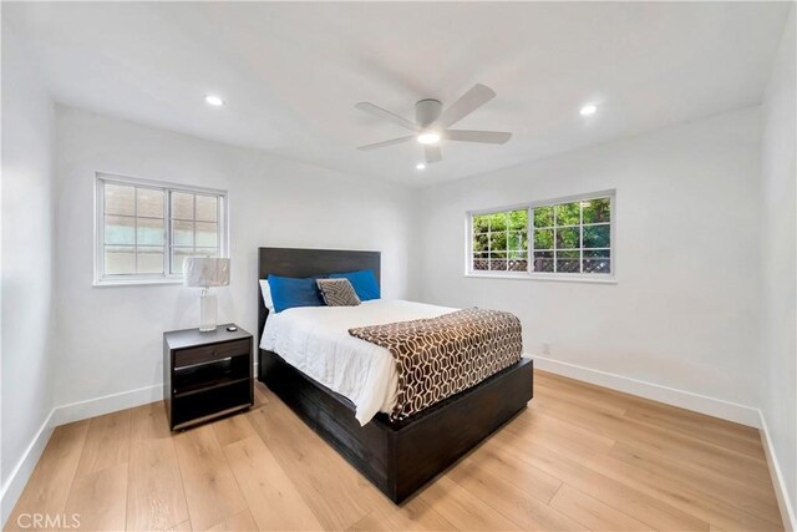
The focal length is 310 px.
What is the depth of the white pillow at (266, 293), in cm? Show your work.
Edges: (263, 279), (269, 311)
True size ≈ 34.1 cm
Apparent size = √((269 − 263)² + (311 − 279)²) = 33 px
Depth = focal length × true size ÷ apparent size = 310 × 34.1 ÷ 33 = 320.3 cm
